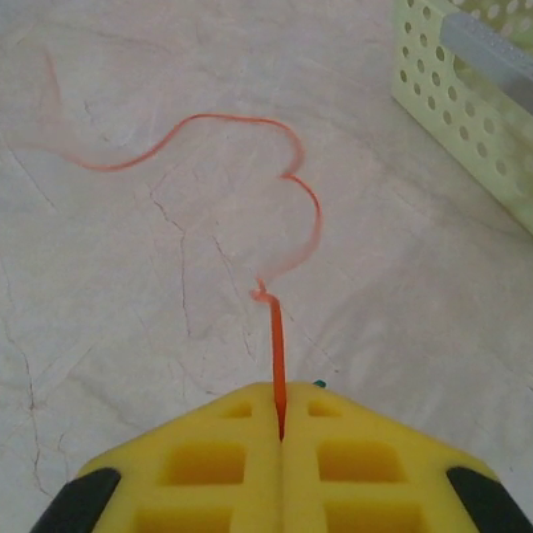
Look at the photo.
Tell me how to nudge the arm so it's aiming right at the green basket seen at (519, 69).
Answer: You'd go 9cm right and 3cm up.
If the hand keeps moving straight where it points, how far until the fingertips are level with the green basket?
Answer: About 14cm along the axis.
